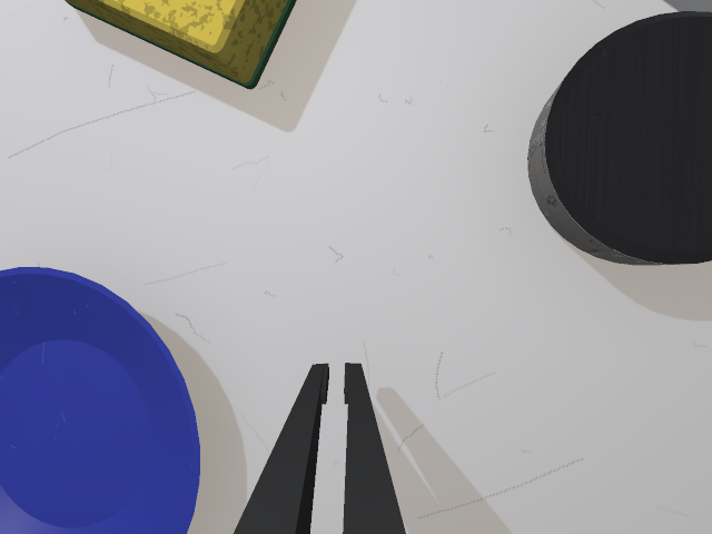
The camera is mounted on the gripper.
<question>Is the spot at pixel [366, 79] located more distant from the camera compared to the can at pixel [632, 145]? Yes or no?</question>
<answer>yes</answer>
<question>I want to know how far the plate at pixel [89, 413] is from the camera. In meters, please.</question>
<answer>Close to 0.211 meters.</answer>
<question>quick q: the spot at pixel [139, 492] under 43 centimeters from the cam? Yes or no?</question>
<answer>yes</answer>
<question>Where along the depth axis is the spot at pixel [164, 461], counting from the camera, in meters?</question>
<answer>Depth: 0.199 meters.</answer>
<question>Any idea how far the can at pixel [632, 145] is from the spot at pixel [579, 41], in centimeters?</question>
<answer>Estimated: 6.4 centimeters.</answer>
